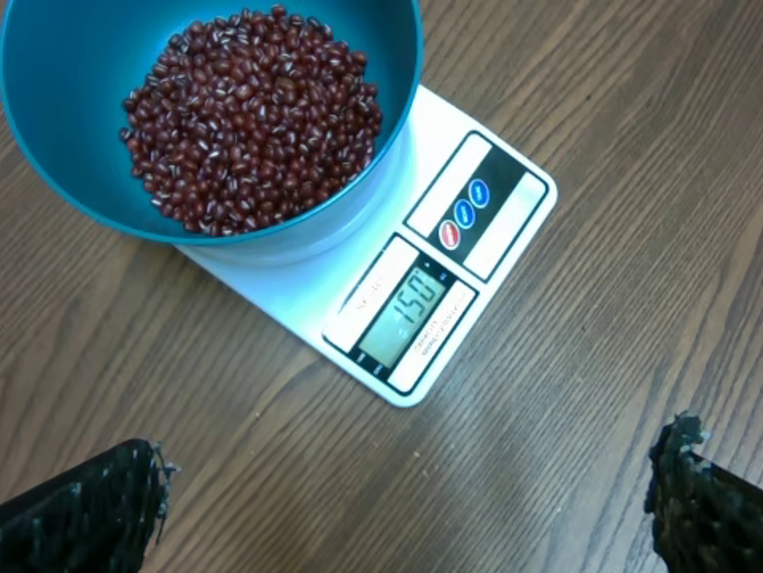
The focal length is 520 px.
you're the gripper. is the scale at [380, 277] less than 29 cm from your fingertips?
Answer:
yes
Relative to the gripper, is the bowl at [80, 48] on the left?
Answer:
yes
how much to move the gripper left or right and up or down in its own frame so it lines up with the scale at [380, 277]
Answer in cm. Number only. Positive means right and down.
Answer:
-1.6, 4.2
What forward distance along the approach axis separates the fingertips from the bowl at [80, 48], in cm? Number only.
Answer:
18.3
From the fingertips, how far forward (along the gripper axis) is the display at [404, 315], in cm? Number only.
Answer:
16.5
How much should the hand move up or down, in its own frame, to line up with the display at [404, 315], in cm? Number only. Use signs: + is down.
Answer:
6.0
